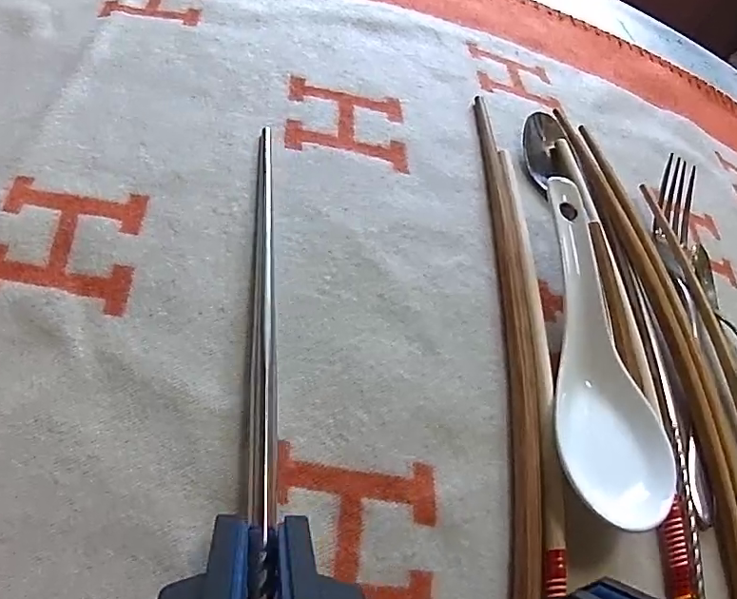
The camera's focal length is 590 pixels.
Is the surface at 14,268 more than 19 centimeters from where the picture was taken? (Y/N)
N
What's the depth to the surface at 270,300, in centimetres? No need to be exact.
16
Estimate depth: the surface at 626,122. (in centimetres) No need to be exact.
29
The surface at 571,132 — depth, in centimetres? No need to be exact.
24
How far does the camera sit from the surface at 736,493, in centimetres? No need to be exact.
17
